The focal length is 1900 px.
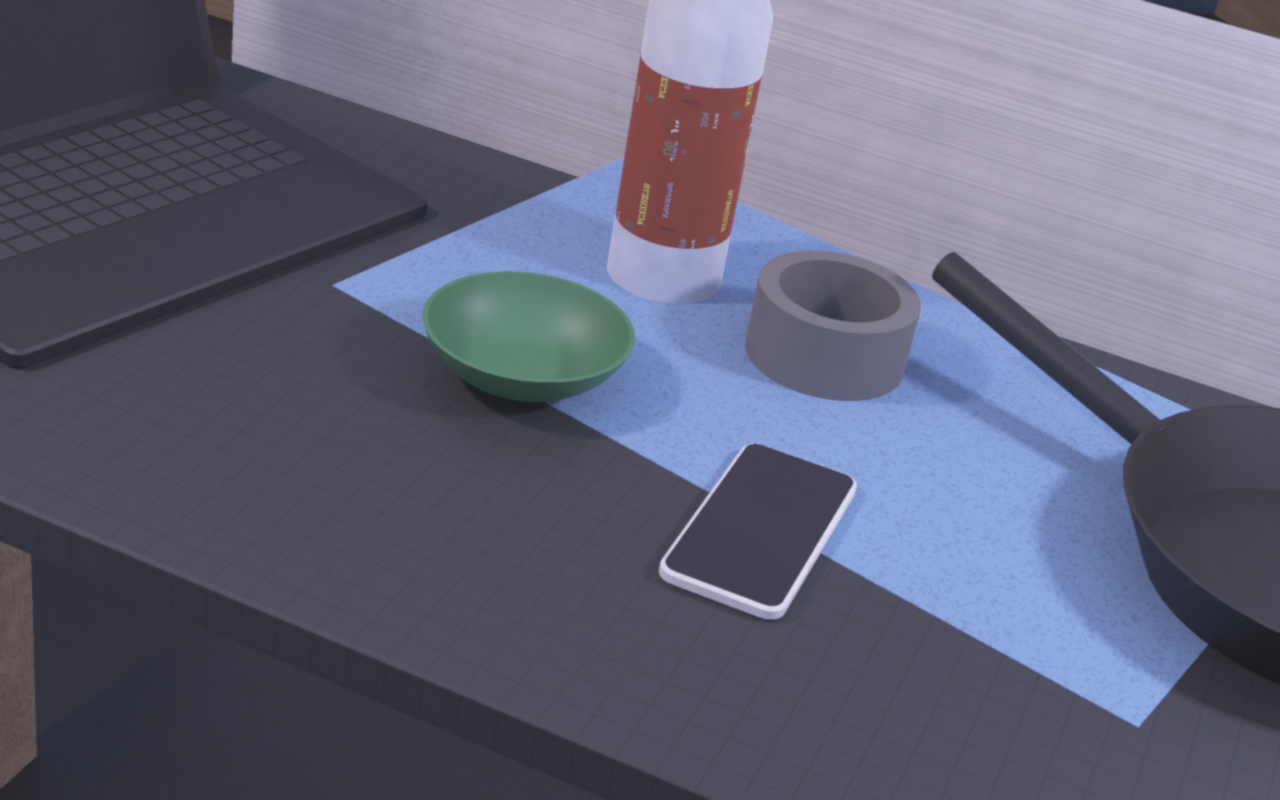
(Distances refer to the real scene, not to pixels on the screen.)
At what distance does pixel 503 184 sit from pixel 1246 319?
0.652 m

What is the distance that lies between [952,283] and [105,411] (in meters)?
0.504

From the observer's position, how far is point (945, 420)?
1.149 m

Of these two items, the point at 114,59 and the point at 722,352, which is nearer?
the point at 722,352

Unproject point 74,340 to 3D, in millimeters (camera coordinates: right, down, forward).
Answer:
(-317, -33, 1069)

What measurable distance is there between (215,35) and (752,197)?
207.3cm

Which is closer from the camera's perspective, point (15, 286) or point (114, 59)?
point (15, 286)

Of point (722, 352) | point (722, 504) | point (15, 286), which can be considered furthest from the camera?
point (722, 352)

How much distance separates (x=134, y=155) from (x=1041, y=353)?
0.600m

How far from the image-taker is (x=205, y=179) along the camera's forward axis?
4.080 ft

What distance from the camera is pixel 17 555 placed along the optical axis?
177.9 centimetres

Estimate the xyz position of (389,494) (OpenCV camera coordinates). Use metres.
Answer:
(-0.132, 0.050, 1.004)

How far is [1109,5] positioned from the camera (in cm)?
150.7

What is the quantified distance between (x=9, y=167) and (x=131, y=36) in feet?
0.475

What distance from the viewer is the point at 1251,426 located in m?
1.126

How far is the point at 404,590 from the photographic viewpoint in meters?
0.939

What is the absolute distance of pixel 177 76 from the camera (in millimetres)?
1339

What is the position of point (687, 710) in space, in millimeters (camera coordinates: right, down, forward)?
(22, 146, 895)

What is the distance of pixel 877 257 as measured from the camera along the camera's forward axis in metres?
1.688

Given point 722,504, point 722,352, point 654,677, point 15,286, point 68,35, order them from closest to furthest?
point 654,677
point 722,504
point 15,286
point 722,352
point 68,35

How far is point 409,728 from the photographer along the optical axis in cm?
205.2

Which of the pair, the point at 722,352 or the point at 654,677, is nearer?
the point at 654,677

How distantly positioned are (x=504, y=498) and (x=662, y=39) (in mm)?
306
